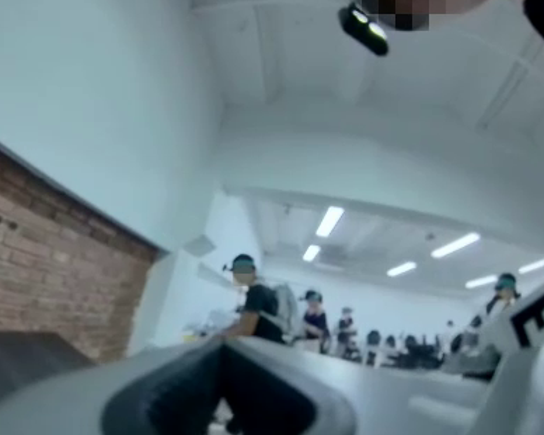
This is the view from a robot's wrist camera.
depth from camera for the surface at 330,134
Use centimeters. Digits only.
195.6
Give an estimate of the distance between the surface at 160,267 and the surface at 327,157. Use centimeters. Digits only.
163.6
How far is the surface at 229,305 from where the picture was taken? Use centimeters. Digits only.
381.4
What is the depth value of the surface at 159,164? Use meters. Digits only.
1.151
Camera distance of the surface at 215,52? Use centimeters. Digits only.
156.3
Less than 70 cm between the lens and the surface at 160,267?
No
